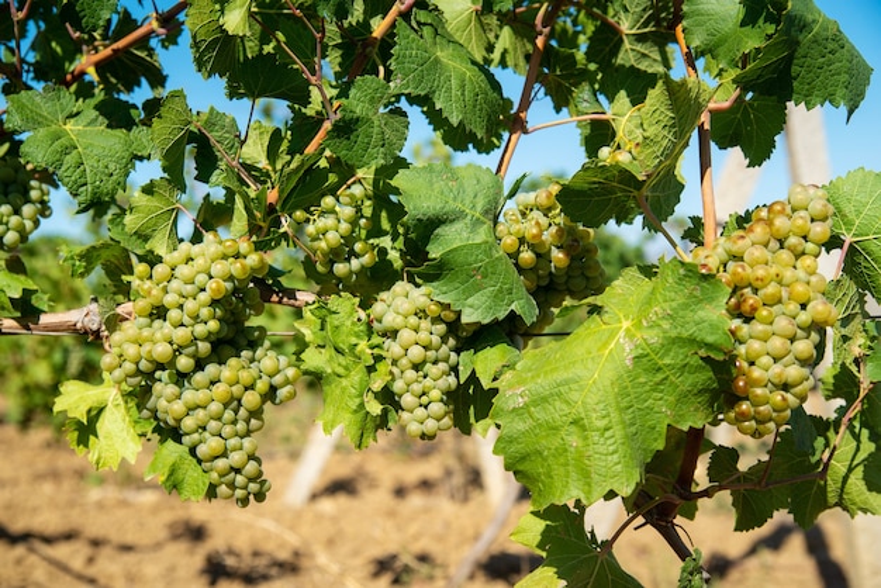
Determine the length of the grape leaf at (615, 387). Tell me briefly.
I'd say 0.155 m.
Width of the green grape bunch at (203, 358) greater than 0.2 m?
No.
Tell me the width of the thin twig at (569, 121) in the real world. Tell me briefly.
I'd say 0.003 m.
wondering how long the green grape bunch at (203, 358) is
Tell me briefly.
That's around 0.172 m.
Pick the farther one: the green grape bunch at (203, 358) or the grape leaf at (615, 387). Tell me briefly.
Farther: the green grape bunch
